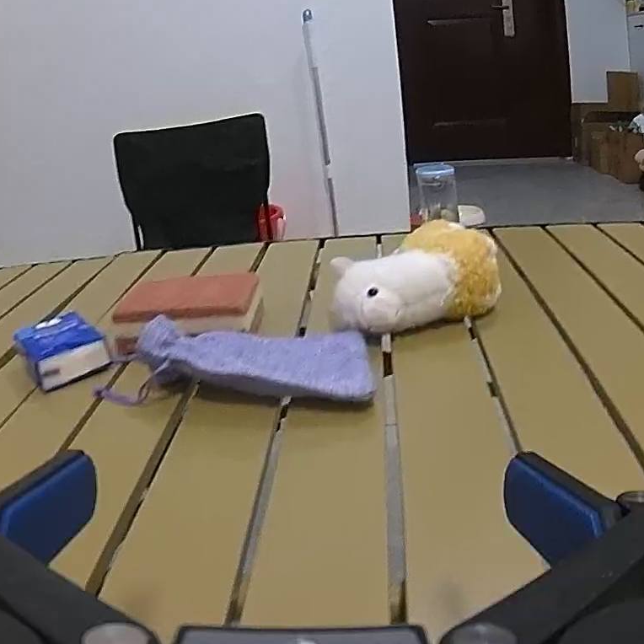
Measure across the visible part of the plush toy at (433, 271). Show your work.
Physical size: about 11.4 cm
Edge pixels: (333, 291), (497, 259)
Size in pixels = sqrt((497 - 333)^2 + (291 - 259)^2) = 167 px
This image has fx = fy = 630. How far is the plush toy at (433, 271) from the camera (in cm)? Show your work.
Distance from the camera = focal length * physical size / size in pixels = 630 * 11.4 / 167 = 43.0 cm
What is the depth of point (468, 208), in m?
1.992
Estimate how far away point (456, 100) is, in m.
3.814
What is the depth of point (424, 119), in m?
3.880
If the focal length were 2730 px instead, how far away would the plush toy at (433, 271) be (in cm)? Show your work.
Distance from the camera = focal length * physical size / size in pixels = 2730 * 11.4 / 167 = 186.4 cm
